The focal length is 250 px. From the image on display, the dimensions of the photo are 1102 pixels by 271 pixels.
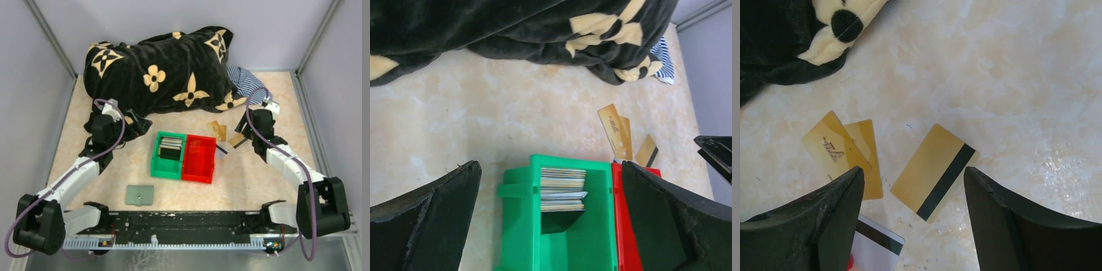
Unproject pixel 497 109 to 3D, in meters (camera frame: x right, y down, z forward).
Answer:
(-0.068, -0.033, 0.316)

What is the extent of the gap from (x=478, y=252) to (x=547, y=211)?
0.286 ft

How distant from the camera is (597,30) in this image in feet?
1.05

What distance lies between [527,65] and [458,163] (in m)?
0.17

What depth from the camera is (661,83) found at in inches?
24.67

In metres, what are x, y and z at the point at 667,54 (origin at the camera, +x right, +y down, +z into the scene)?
(0.315, -0.219, 0.656)

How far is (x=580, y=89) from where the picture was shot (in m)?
0.42

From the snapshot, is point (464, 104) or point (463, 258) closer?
point (463, 258)

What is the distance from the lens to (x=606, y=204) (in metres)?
0.29

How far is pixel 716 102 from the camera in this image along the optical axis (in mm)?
731

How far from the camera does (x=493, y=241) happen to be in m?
0.28

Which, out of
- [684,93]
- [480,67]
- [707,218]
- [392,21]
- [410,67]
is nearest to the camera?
[707,218]

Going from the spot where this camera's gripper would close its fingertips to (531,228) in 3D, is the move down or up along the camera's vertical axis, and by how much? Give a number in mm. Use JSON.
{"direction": "down", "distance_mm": 67}

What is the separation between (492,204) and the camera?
286 millimetres

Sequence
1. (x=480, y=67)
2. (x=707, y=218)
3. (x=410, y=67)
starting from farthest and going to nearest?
1. (x=480, y=67)
2. (x=410, y=67)
3. (x=707, y=218)

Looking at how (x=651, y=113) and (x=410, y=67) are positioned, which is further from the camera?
(x=651, y=113)

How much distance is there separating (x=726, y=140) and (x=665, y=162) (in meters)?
0.17

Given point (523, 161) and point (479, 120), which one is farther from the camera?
point (523, 161)

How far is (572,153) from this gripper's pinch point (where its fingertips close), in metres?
0.23

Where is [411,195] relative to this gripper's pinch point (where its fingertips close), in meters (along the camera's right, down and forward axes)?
(-0.051, 0.003, -0.059)

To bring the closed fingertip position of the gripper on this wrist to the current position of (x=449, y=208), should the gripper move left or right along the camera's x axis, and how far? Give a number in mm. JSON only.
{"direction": "left", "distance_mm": 43}

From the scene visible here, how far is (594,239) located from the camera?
30.0 cm

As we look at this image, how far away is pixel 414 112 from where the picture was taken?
25.4cm

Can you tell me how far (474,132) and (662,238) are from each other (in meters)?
0.24

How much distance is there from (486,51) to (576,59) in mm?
146

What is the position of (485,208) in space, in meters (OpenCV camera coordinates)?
(-0.076, 0.084, 0.280)

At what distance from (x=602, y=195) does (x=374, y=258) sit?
0.874 feet
